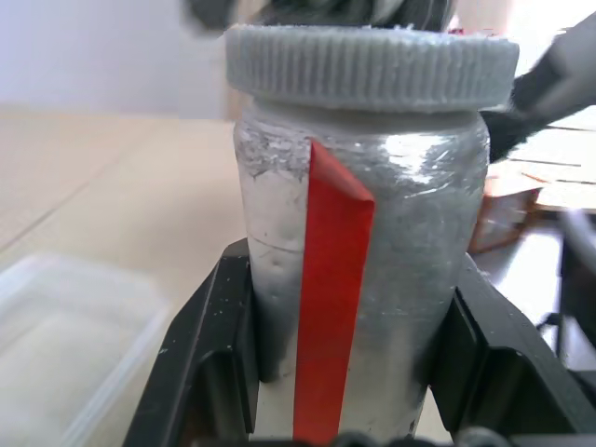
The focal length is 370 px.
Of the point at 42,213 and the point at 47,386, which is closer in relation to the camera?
the point at 47,386

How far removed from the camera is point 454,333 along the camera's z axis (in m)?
0.07

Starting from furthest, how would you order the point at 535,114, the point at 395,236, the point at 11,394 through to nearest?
the point at 535,114 → the point at 11,394 → the point at 395,236

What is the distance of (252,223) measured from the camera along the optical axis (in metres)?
0.06

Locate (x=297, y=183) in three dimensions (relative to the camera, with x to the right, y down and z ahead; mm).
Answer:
(0, -7, 57)

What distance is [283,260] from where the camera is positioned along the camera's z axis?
61 mm

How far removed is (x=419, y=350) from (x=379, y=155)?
3.7 cm

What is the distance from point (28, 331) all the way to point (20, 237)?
124 millimetres

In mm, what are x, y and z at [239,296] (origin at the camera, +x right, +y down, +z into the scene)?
(-11, 13, 66)

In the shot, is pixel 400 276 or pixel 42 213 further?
pixel 42 213

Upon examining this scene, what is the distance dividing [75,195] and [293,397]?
1.308 ft

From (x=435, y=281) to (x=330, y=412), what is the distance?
0.03m

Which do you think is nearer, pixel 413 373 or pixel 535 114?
pixel 413 373

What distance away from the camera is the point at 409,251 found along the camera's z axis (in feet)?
0.19

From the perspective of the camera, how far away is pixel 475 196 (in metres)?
0.06

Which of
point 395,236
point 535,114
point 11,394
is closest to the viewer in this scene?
point 395,236

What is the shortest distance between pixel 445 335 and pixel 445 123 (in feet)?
0.13

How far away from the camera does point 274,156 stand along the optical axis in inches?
2.30

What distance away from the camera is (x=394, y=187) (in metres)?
0.06

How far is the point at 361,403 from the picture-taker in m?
0.07

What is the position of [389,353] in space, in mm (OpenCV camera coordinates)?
(16, 23, 65)

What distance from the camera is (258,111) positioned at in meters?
0.06
